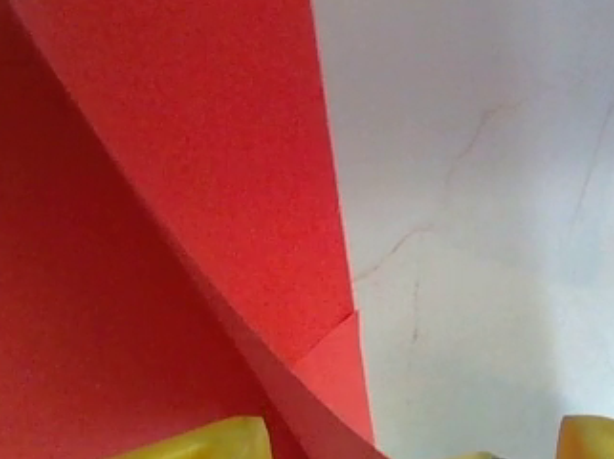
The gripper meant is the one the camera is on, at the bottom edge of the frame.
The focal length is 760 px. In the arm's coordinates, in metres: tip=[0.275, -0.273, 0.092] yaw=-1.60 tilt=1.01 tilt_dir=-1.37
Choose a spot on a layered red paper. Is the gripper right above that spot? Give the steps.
Layered red paper: pixel (87, 167)
Spot straight below the gripper: (62, 318)
Gap right in the image ~ 0.008 m
Gap up in the image ~ 0.026 m
Image right, in the arm's axes = (cos(yaw), sin(yaw)) = (cos(-1.60), sin(-1.60)) = (-0.029, -1.000)
Image up, in the arm's axes = (-sin(yaw), cos(yaw)) = (1.000, -0.029)
Move = gap right * image right + gap up * image up = 0.008 * (-0.029, -1.000) + 0.026 * (1.000, -0.029) = (0.026, -0.009) m
New position = tip + move = (0.275, -0.273) + (0.026, -0.009) = (0.301, -0.282) m
Length of the move = sqrt(0.026**2 + (-0.009)**2) = 0.028 m
Lined up (within 0.02 m)? 0.028 >= 0.02, so no
